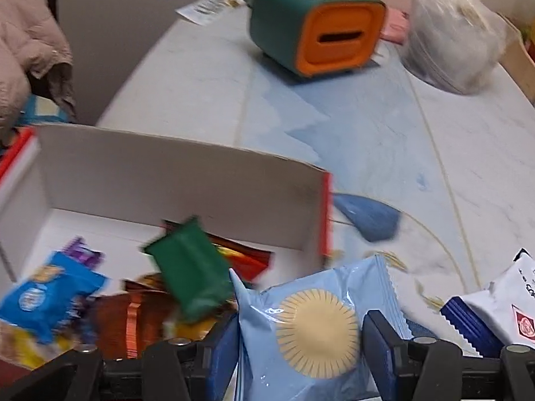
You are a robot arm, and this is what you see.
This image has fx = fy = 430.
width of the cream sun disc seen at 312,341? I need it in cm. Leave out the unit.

2.8

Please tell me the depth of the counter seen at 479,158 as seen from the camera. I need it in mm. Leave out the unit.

633

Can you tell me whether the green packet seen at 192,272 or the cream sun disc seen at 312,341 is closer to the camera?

cream sun disc

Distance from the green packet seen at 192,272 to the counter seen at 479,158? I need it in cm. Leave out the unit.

50.9

